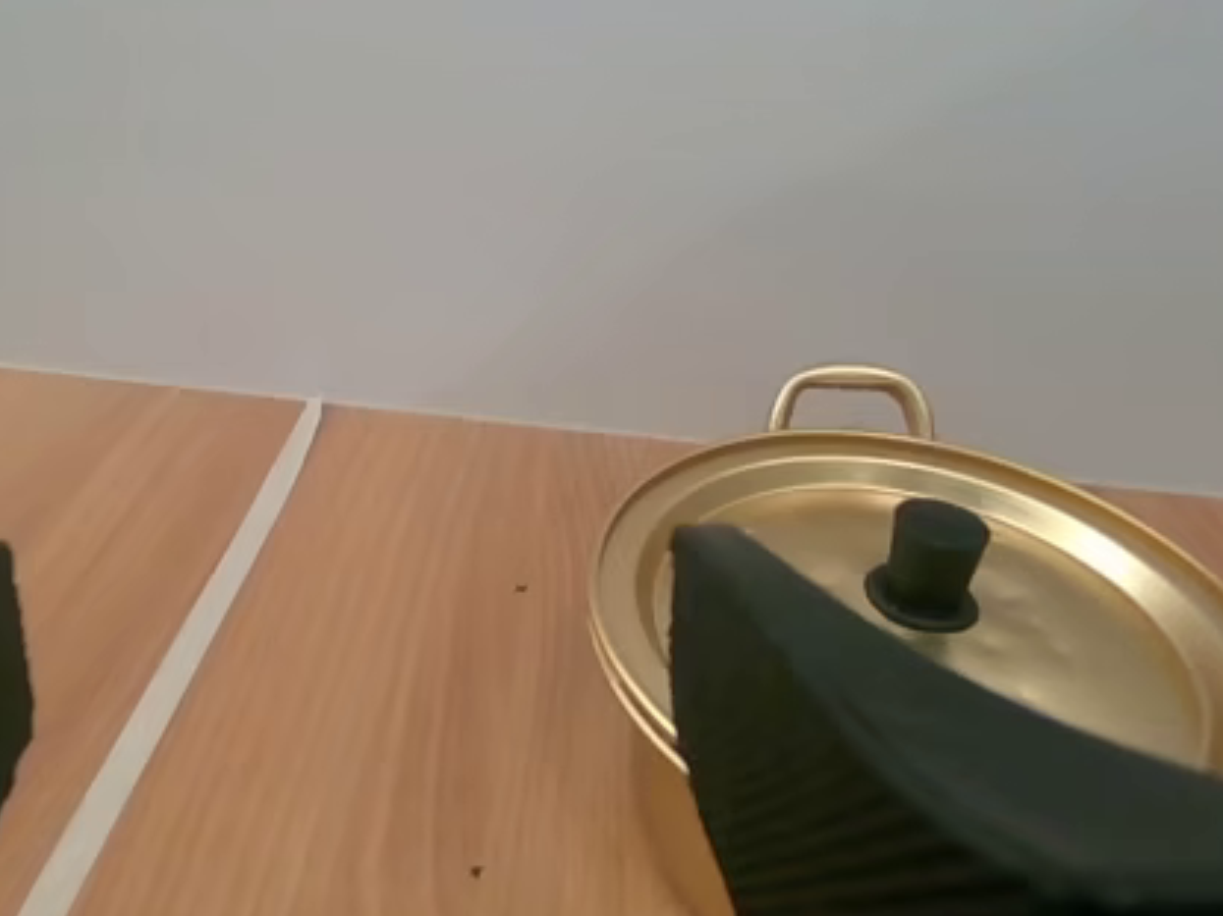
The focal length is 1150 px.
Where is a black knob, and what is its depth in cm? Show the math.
Pixel: (923, 558)
Opposite edges: (916, 627), (935, 502)
Apparent size = √((935 − 916)² + (627 − 502)²) = 126 px
Physical size ≈ 3.1 cm
Depth = focal length × physical size / apparent size = 1150 × 3.1 / 126 = 28.3 cm
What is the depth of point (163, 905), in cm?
28.9
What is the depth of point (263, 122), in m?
0.480
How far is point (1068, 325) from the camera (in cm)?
46.6
